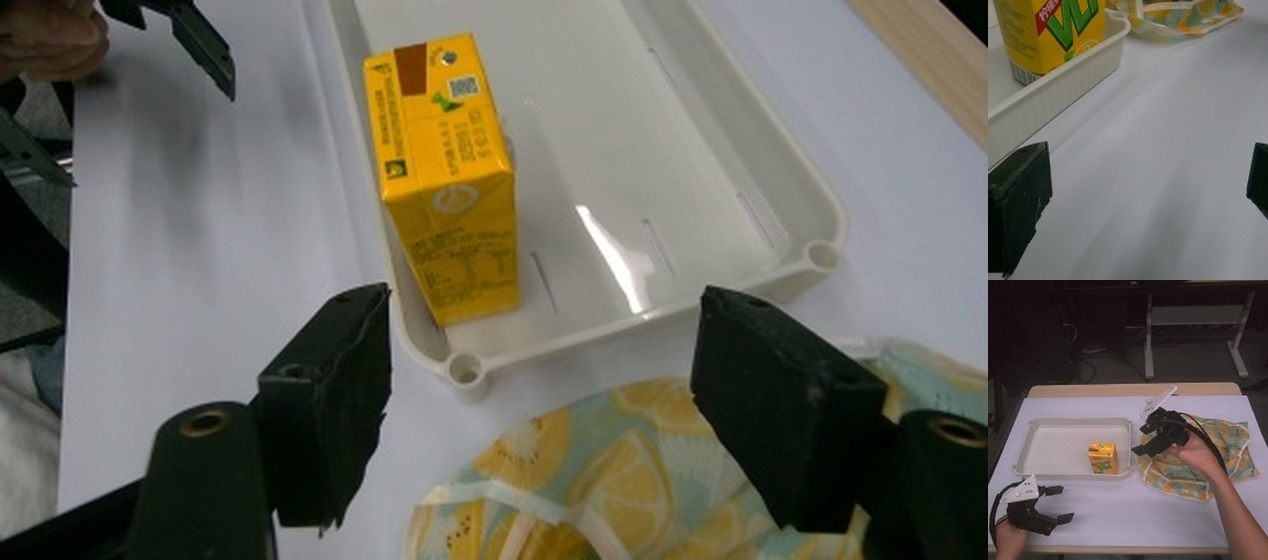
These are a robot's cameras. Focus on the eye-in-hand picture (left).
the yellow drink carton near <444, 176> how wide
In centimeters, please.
About 3.9 cm, judging by the image.
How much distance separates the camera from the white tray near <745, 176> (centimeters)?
The camera is 28.3 cm from the white tray near <745, 176>.
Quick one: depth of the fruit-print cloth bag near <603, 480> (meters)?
Approximately 0.155 m.
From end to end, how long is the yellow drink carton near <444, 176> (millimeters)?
Best guess, 121 mm.
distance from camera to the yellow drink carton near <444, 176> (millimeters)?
153 mm or so.
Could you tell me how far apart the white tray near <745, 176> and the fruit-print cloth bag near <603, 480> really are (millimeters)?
It's about 205 mm.
